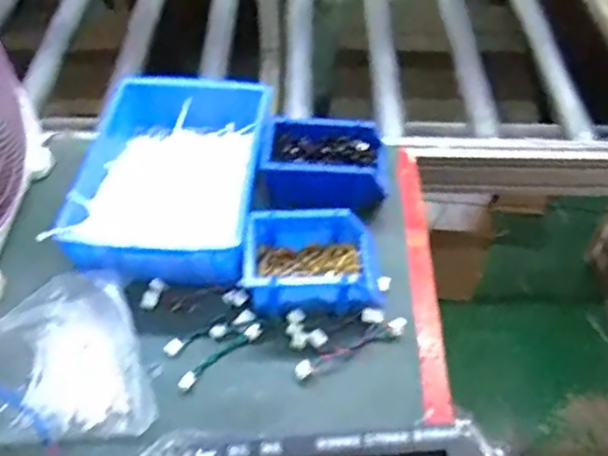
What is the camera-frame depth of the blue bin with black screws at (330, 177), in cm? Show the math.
Edges: (259, 164), (386, 164)
Physical size parallel to the image plane ≈ 16.2 cm
Size in pixels = 386 - 259 = 127 px
Focal length ≈ 640 px
Distance = focal length × physical size / size in pixels = 640 × 16.2 / 127 = 81.6 cm
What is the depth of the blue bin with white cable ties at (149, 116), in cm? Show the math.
Edges: (177, 77), (141, 278)
Physical size parallel to the image plane ≈ 25.4 cm
Size in pixels = √((177 - 141)² + (278 - 77)²) = 204 px
Distance = focal length × physical size / size in pixels = 640 × 25.4 / 204 = 79.7 cm
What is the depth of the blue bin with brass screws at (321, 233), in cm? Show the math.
Edges: (242, 262), (379, 262)
Physical size parallel to the image plane ≈ 15.2 cm
Size in pixels = 379 - 242 = 137 px
Distance = focal length × physical size / size in pixels = 640 × 15.2 / 137 = 71.0 cm
